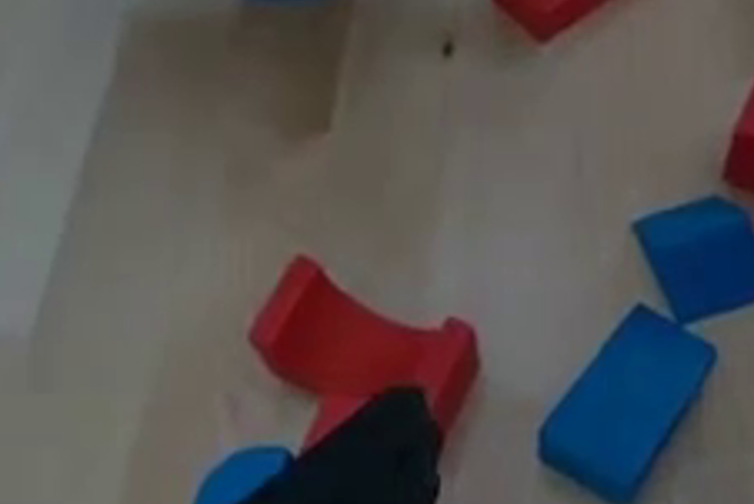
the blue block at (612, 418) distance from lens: 12 inches
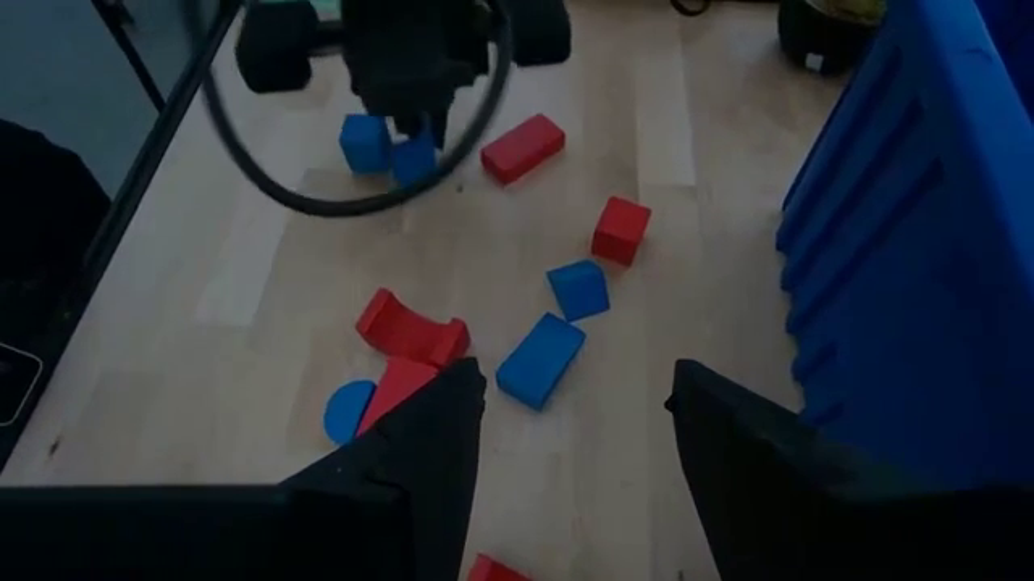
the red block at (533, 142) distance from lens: 16 inches
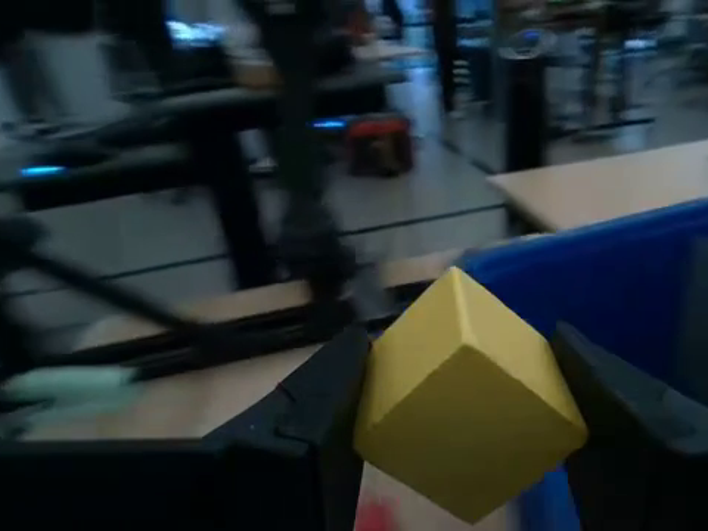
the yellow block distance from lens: 3 inches
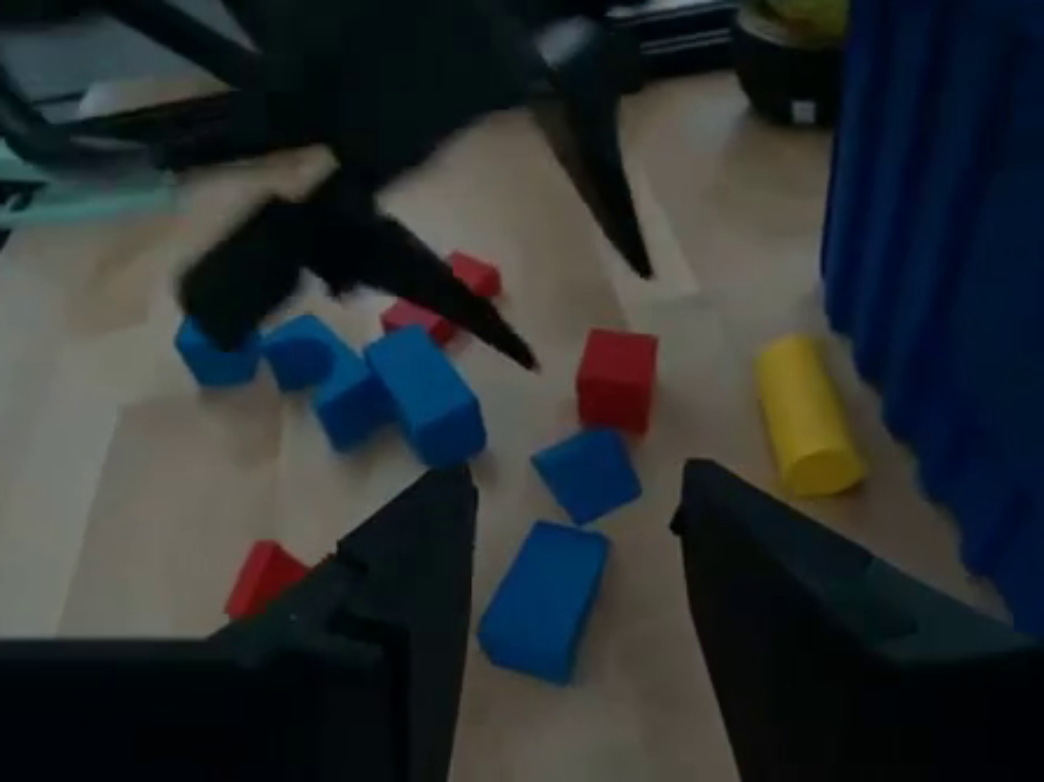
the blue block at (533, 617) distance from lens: 10 inches
